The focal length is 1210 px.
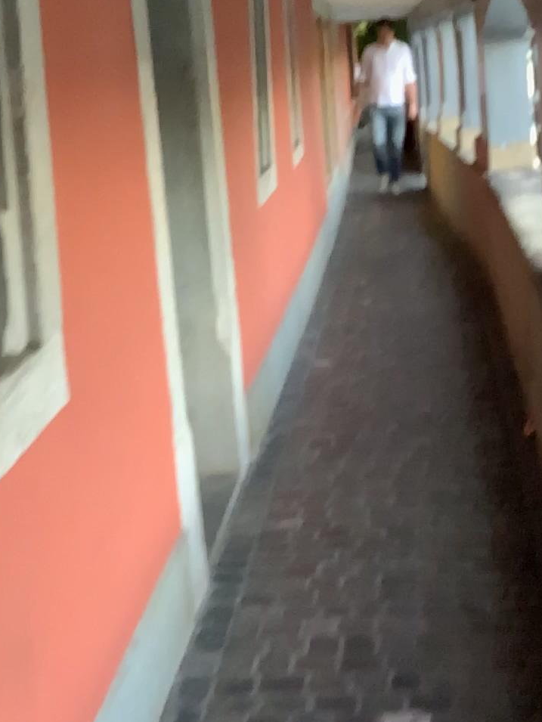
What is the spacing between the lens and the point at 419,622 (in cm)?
312

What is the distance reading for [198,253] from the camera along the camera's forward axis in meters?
4.01

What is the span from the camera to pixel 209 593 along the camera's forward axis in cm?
334

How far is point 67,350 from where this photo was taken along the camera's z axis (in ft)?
7.69

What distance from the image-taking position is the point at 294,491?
4.16 m

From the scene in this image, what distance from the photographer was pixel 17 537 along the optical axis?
1.95 metres

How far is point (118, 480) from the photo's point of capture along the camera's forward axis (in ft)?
8.46

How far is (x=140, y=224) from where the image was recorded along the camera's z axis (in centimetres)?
266

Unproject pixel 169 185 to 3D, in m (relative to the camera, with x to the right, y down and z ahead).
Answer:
(-0.32, -0.56, 3.87)

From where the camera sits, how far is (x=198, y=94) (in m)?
3.97
